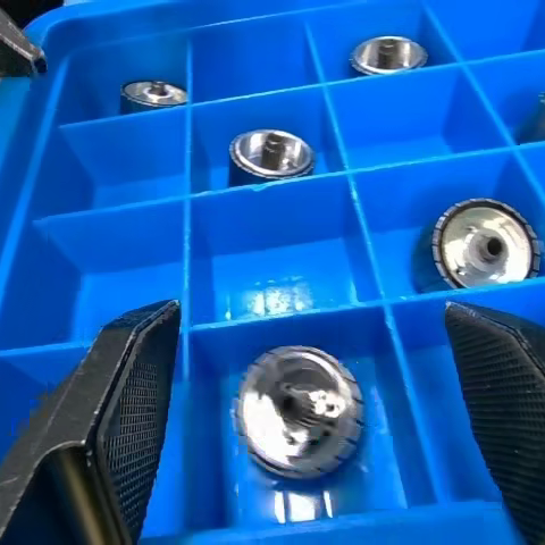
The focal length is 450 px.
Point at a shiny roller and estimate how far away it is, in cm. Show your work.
Location: (296, 411)
Edges: (300, 346), (300, 478)
Size in pixels = 478 - 346 = 132 px
Physical size ~ 3.4 cm
Distance = focal length * physical size / size in pixels = 450 * 3.4 / 132 = 11.6 cm
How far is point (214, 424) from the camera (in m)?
0.127
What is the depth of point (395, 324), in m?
0.126
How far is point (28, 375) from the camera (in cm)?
12.1
